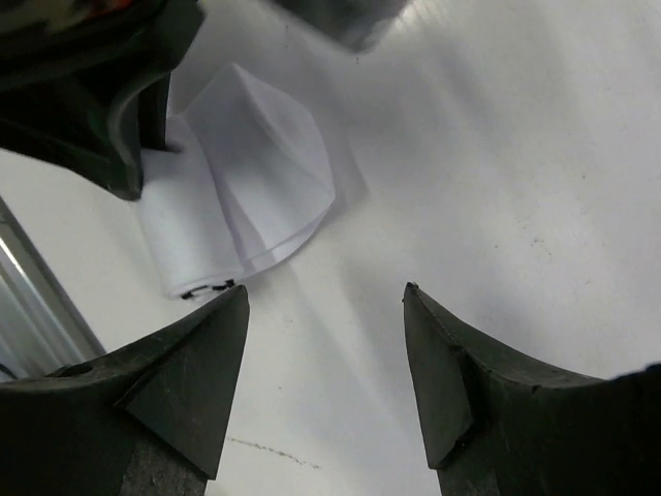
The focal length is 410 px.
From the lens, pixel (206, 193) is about 18.8 cm away.
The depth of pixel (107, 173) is 16.4 cm.
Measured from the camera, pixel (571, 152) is 17.5 cm away.
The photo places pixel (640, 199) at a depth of 17.4 cm.
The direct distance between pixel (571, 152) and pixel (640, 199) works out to 3.6 cm.
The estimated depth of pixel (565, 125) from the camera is 17.3 cm.
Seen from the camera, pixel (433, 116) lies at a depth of 18.3 cm.
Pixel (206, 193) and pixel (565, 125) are 16.2 cm apart.
